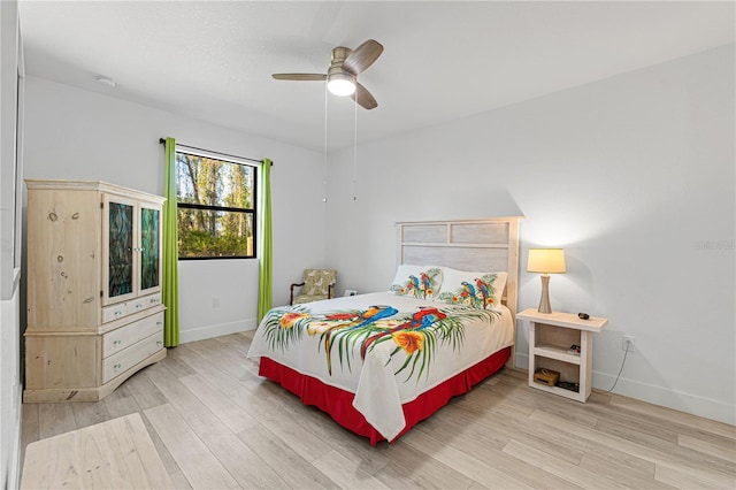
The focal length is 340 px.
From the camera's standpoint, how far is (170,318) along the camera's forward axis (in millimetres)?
3891

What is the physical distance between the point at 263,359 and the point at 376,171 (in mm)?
3000

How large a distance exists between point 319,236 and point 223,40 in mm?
3416

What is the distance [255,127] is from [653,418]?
490 cm

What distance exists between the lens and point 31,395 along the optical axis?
2.62 meters

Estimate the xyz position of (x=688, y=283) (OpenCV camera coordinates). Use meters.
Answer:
(2.51, 0.30, 2.68)

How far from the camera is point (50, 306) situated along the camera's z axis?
8.78 ft

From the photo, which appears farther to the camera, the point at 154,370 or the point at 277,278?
the point at 277,278

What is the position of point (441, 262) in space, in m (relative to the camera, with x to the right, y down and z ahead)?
(0.88, 0.22, 4.13)

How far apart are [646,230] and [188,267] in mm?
4738

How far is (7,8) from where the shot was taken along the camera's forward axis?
2.73 feet

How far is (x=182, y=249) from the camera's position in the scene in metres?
4.21

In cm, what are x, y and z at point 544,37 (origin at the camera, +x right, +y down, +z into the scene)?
(126, -148, 244)

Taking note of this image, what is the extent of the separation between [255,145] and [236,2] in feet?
8.98

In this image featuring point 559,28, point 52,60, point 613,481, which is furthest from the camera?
point 52,60

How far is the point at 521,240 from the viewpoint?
356 cm

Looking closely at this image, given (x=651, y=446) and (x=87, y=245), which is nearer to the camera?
(x=651, y=446)

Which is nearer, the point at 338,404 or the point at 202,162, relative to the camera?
the point at 338,404

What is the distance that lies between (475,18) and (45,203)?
3422 mm

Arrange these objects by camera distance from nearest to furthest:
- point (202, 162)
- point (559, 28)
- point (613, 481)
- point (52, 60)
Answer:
1. point (613, 481)
2. point (559, 28)
3. point (52, 60)
4. point (202, 162)

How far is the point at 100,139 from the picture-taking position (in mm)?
3477

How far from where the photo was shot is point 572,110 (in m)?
3.23

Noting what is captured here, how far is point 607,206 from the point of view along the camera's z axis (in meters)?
3.05
